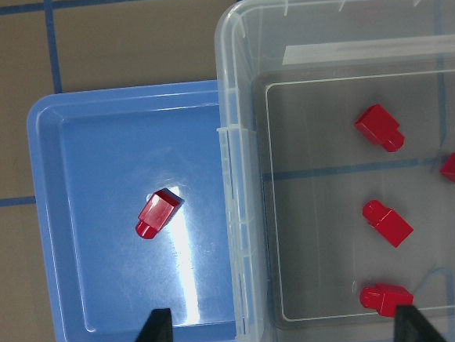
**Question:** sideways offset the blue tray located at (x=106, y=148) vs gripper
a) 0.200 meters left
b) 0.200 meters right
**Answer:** a) 0.200 meters left

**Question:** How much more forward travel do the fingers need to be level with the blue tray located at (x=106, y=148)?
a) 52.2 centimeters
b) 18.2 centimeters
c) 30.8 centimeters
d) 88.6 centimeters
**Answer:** c) 30.8 centimeters

